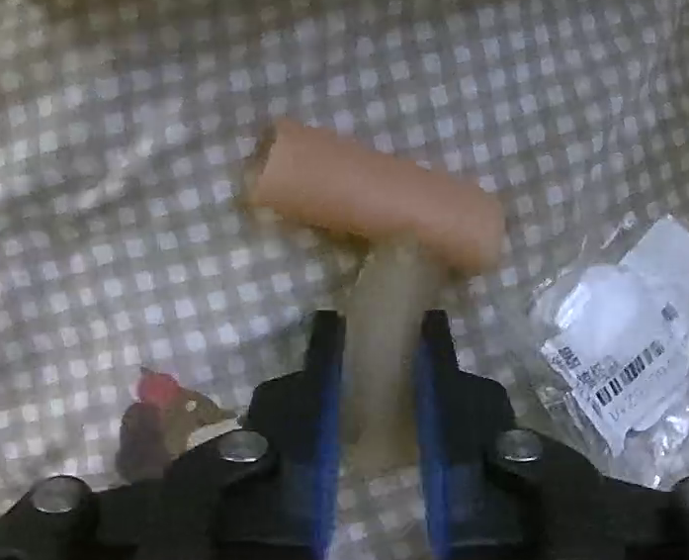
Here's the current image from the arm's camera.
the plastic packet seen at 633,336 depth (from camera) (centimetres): 12
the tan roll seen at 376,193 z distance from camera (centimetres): 12
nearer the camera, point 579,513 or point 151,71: point 579,513
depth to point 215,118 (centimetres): 12
